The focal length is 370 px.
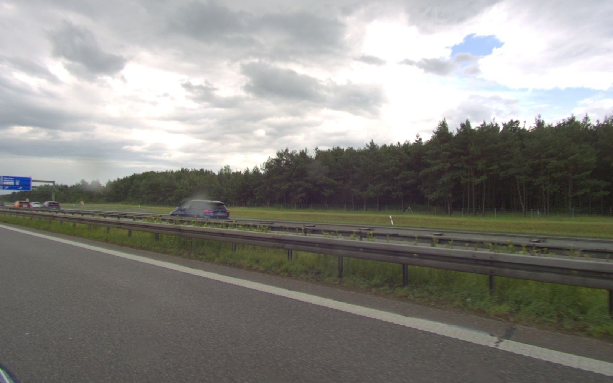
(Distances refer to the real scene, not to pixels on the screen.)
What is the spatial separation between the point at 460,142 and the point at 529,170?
8.97 m

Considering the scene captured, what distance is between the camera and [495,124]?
5555cm

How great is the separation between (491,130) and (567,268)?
4900 cm

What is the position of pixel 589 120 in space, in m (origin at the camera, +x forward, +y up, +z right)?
(48.34, 8.90, 36.23)

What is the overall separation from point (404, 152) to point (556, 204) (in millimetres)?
22169

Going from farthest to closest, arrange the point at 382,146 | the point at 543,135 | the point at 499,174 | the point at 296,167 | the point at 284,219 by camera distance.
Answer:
the point at 382,146, the point at 296,167, the point at 499,174, the point at 543,135, the point at 284,219

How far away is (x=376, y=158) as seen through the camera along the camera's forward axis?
58949 mm

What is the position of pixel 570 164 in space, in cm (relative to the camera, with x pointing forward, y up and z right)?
(4212, 289, 2947)

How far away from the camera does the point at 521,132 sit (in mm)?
59123

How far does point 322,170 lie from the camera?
63.4 meters

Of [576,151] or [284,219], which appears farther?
[576,151]

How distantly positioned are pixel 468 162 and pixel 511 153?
196 inches

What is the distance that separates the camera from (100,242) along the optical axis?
40.6 ft

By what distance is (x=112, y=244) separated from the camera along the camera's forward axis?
37.5 ft

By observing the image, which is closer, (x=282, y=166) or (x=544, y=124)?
(x=544, y=124)

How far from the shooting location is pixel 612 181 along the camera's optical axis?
40476mm

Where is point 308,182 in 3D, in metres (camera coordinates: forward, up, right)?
(69.03, 1.70, 0.39)

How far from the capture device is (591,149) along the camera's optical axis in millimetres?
40936

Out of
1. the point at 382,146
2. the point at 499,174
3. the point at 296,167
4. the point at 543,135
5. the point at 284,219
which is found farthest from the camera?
the point at 382,146

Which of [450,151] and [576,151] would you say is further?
[450,151]

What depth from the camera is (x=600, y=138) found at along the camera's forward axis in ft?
155

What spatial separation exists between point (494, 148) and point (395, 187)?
44.1ft

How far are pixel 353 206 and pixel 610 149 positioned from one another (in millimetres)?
33369
